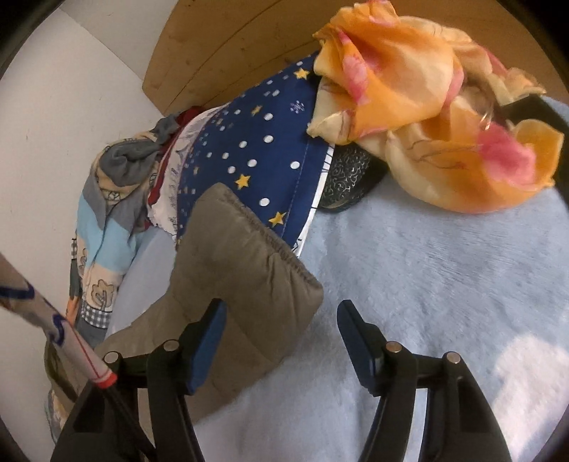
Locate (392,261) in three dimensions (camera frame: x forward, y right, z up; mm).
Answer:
(137, 77, -12)

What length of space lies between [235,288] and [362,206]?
0.12m

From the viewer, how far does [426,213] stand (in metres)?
0.14

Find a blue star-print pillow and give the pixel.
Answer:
(259, 149)

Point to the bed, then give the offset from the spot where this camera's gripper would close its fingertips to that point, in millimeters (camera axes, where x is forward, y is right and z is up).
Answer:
(426, 302), offset (-21, 88, 1)

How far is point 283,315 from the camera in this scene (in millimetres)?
130

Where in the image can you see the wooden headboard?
(221, 46)

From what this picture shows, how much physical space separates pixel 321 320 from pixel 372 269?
53mm

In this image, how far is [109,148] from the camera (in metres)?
0.38

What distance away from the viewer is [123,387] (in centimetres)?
5.1

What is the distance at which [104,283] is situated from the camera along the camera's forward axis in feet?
1.44

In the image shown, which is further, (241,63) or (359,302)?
(241,63)

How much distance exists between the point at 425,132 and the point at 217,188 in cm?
16.7

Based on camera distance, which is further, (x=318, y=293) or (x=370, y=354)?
(x=318, y=293)

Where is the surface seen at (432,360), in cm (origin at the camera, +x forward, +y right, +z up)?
(6.2, 6.0, -4.6)

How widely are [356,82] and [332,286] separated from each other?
6.17 inches

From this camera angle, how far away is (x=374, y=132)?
0.444ft

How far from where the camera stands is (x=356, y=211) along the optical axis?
181 millimetres

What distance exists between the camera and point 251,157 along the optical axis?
179 mm

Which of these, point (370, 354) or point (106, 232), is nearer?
point (370, 354)
